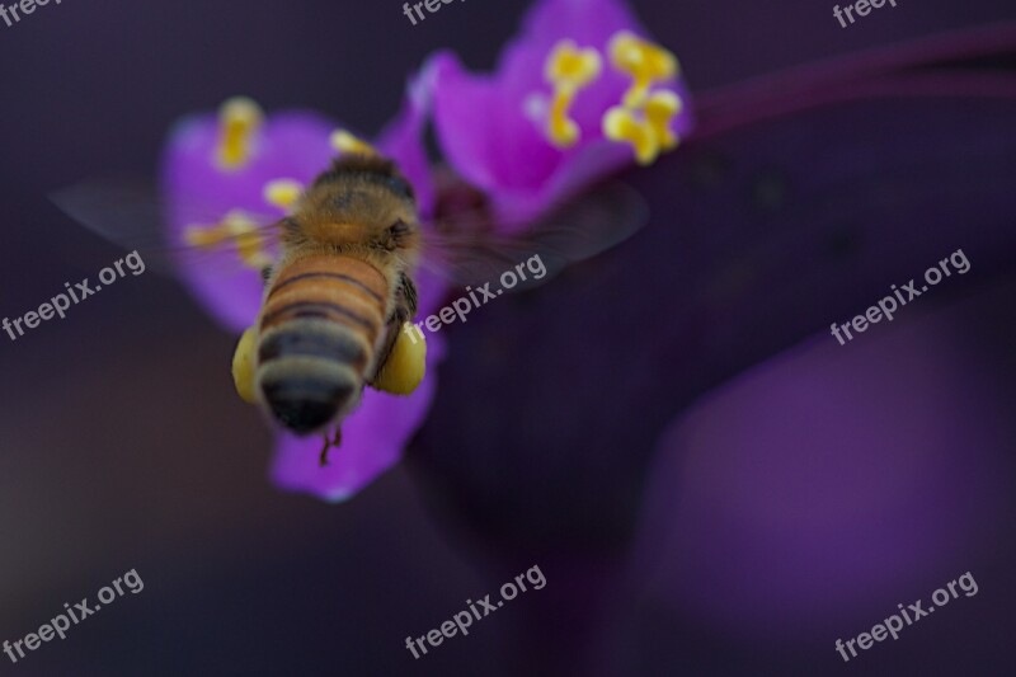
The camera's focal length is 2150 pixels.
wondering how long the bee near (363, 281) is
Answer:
Around 2 centimeters.
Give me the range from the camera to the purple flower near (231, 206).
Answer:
Around 8 centimeters.
